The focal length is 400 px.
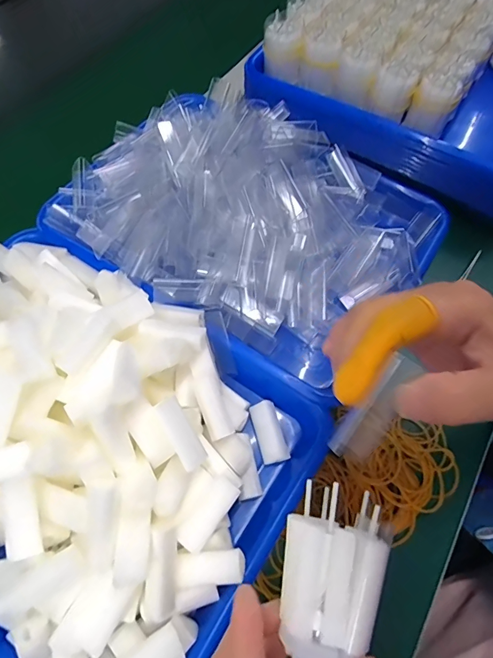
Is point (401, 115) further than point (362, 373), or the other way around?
point (401, 115)

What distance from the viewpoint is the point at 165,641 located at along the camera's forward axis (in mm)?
224

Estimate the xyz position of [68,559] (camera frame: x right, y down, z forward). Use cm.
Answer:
(-9.9, 12.8, 22.3)

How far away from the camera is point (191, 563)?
239 millimetres

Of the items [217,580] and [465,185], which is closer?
[217,580]

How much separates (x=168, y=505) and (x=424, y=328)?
0.18 metres

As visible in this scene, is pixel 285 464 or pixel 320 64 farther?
pixel 320 64

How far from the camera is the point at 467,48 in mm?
392

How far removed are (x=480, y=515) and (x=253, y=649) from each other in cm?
31.3

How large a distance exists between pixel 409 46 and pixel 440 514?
1.409ft

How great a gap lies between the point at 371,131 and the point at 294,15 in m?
0.14

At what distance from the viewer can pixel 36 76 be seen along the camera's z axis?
1645 mm

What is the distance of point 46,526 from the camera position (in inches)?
9.24

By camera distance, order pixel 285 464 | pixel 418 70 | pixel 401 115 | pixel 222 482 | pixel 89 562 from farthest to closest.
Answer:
pixel 401 115 → pixel 418 70 → pixel 285 464 → pixel 222 482 → pixel 89 562

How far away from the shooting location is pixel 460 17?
1.410 feet

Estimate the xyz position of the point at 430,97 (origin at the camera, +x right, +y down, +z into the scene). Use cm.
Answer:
(17.4, -21.8, 37.8)

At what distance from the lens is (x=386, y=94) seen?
38.7cm

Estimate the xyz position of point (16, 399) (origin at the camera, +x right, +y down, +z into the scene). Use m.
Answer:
(-0.135, 0.042, 0.236)

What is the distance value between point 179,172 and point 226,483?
258 millimetres

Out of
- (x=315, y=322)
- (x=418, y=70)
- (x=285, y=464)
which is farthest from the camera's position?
(x=418, y=70)

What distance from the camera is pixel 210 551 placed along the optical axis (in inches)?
9.53

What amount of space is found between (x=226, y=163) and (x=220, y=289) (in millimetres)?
122

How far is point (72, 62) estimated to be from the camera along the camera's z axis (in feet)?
5.44
